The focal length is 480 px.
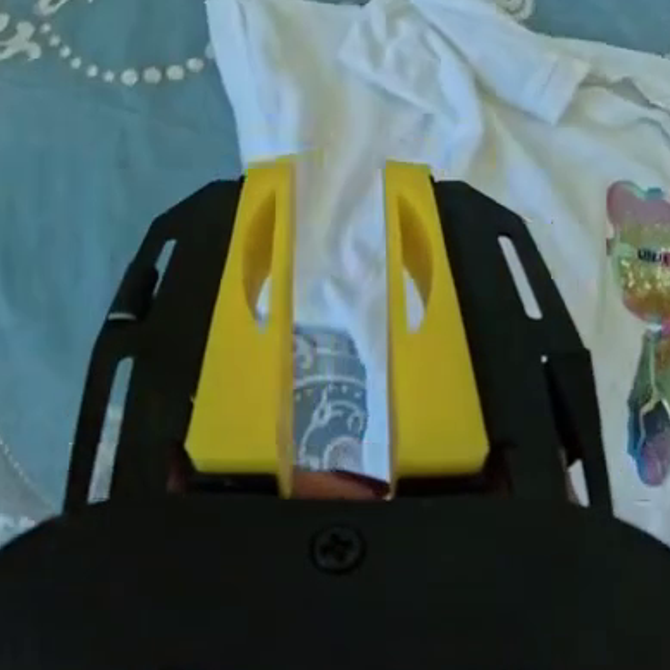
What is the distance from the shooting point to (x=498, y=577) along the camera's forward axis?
5.5 centimetres

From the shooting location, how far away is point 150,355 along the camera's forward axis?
79 millimetres

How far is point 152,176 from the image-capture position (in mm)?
261

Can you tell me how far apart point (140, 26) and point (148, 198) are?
120 mm

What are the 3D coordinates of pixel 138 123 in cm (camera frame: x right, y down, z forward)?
(-12.0, -12.1, 25.7)

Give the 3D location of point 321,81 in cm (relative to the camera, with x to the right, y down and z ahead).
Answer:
(-0.9, -16.1, 28.2)

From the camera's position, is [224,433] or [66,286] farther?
[66,286]

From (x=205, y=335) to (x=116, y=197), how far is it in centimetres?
21.6

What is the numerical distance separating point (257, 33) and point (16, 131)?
167 millimetres

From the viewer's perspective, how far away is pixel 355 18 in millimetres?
295

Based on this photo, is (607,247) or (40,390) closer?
(40,390)

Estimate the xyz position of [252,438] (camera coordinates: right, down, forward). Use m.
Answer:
(-0.012, 0.015, 0.071)

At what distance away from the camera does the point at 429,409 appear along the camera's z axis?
0.244 feet

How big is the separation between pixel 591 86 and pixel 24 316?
47.3cm

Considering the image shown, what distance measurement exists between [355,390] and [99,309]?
0.154 meters

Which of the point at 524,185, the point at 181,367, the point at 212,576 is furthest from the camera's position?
the point at 524,185

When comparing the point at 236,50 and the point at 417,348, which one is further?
the point at 236,50

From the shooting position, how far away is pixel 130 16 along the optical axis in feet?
0.828

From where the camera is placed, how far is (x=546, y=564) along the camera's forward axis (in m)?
0.055

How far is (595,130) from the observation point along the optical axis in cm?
35.8

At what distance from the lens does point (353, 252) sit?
0.291m

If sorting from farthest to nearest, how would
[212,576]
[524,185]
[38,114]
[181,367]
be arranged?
[524,185] → [38,114] → [181,367] → [212,576]

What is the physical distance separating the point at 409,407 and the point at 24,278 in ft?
0.820
